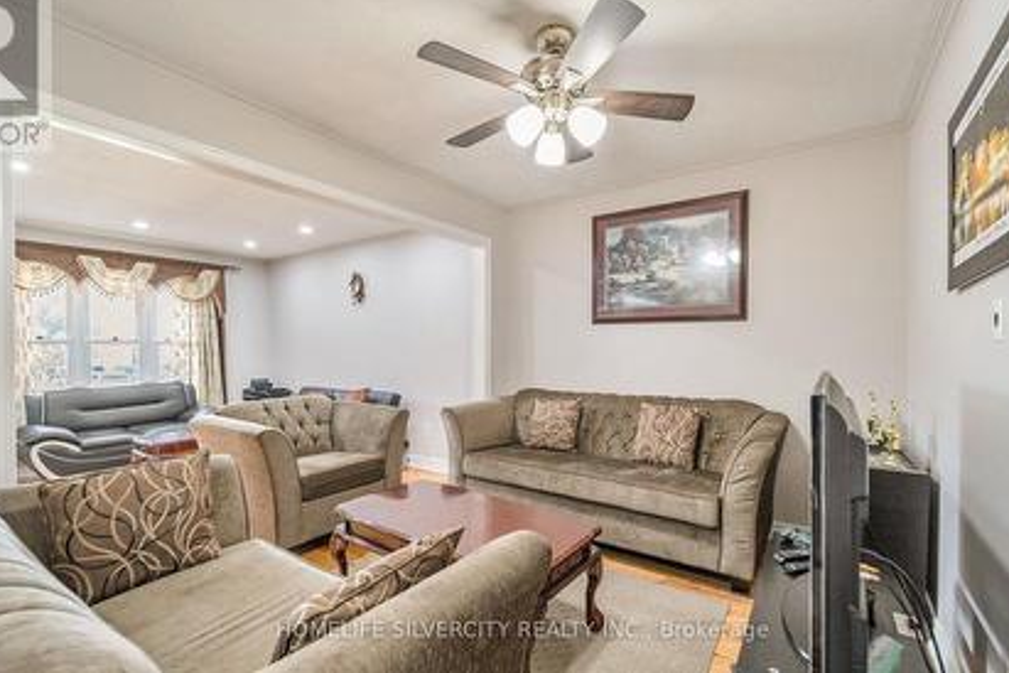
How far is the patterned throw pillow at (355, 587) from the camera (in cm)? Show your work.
Opposite edges: (277, 638), (463, 532)
Real size ≈ 41.4 cm
Size in pixels = √((463 − 277)² + (638 − 532)²) = 214 px
Focal length ≈ 470 px
Distance = focal length × real size / size in pixels = 470 × 41.4 / 214 = 90.9 cm
